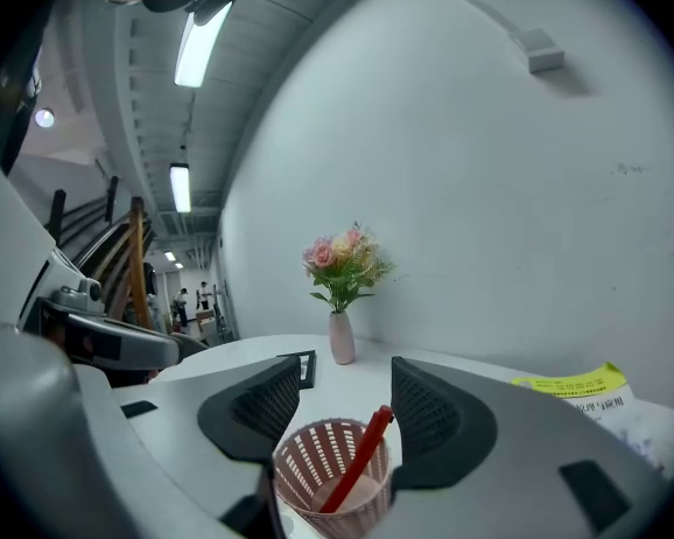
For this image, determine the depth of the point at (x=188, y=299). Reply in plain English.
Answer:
It's roughly 425 cm from the lens.
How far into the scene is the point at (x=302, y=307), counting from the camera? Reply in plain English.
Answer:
83 cm or so.
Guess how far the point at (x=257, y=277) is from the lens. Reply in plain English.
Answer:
I'd estimate 133 cm.
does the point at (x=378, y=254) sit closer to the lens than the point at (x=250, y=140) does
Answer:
Yep
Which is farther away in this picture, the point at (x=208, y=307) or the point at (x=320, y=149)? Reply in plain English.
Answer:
The point at (x=208, y=307) is farther.
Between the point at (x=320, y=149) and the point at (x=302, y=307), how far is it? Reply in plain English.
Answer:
I'd say 69 cm.
